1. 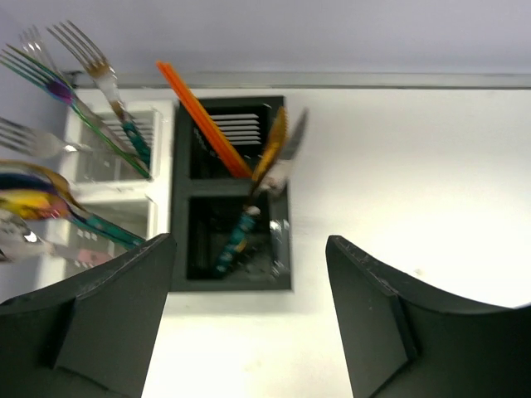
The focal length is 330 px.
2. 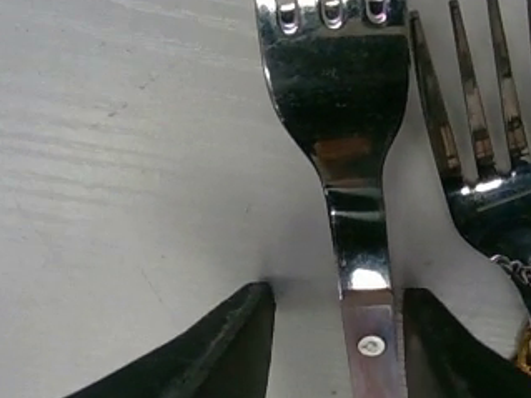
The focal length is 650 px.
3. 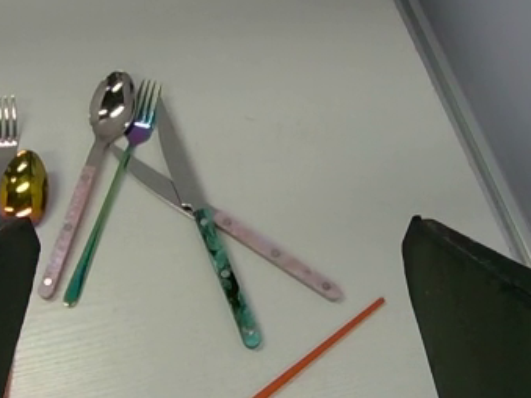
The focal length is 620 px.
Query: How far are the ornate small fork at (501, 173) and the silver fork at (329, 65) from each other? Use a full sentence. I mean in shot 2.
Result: The real-world distance between the ornate small fork at (501, 173) and the silver fork at (329, 65) is approximately 4.1 centimeters.
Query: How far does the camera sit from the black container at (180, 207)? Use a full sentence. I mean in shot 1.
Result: Looking through the camera, the black container at (180, 207) is about 29.2 centimeters away.
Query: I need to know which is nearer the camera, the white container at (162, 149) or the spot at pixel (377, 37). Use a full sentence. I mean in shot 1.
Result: Measured from the camera, the closer of the white container at (162, 149) and the spot at pixel (377, 37) is the white container at (162, 149).
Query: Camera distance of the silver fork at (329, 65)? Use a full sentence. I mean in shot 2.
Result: From the lens, the silver fork at (329, 65) is about 11.4 centimeters away.
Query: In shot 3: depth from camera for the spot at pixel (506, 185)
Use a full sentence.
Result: The distance between the lens and the spot at pixel (506, 185) is 54.2 centimeters.
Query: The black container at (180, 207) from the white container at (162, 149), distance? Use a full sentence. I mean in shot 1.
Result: The vector from the black container at (180, 207) to the white container at (162, 149) has a length of 6.0 centimeters.
